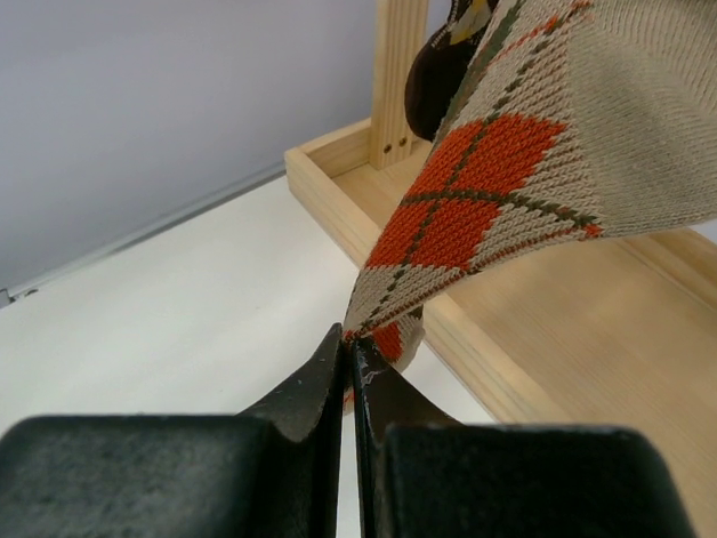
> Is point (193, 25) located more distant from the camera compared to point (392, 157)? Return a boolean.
false
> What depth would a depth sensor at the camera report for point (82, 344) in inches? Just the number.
14.2
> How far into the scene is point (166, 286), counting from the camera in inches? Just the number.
15.7
